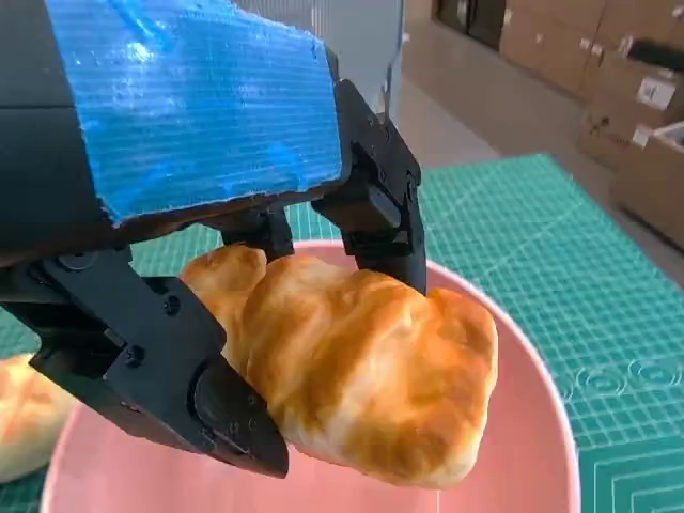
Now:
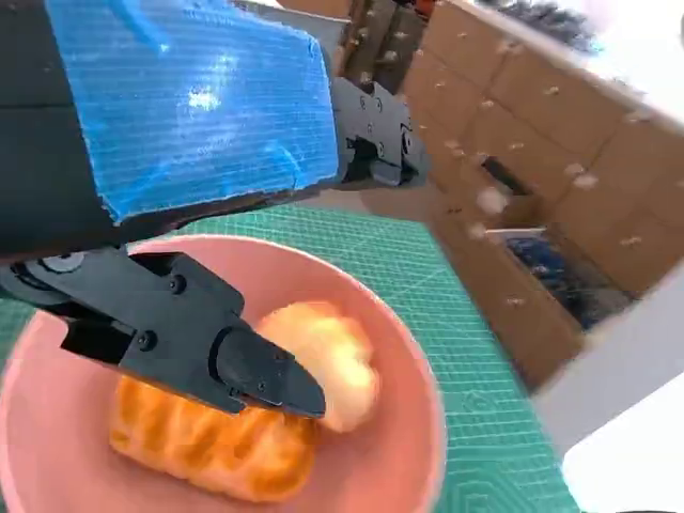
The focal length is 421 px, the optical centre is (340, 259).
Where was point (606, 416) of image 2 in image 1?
out of view
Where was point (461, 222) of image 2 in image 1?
[614, 134]
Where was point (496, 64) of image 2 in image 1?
out of view
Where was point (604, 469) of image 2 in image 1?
out of view
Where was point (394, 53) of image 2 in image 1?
out of view
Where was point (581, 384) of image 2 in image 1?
out of view
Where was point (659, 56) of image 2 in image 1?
out of view
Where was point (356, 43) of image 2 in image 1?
out of view
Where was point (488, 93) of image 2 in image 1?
out of view
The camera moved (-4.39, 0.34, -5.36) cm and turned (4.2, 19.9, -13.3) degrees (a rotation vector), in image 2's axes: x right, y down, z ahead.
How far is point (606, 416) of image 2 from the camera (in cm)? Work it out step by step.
In image 1: out of view, so can't triangulate
Depth by eye ≈ 87.2 cm
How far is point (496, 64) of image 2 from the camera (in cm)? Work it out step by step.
In image 1: out of view, so can't triangulate
Depth by eye ≈ 195.2 cm
